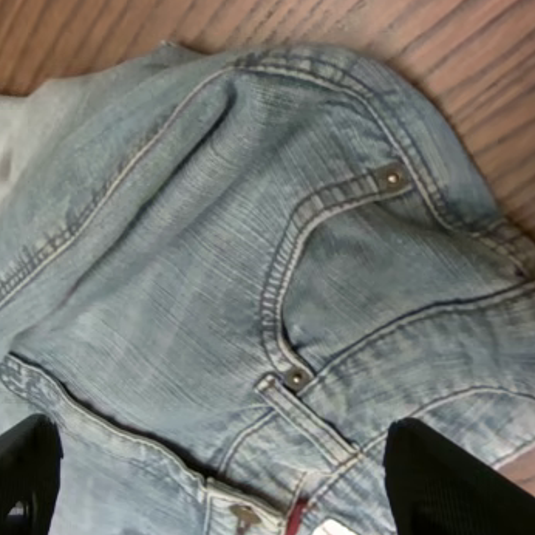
tool tip to the shorts at pixel (241, 248) along axis ... 111 mm
sideways offset of the shorts at pixel (241, 248) from fingertips ... right: 8 mm
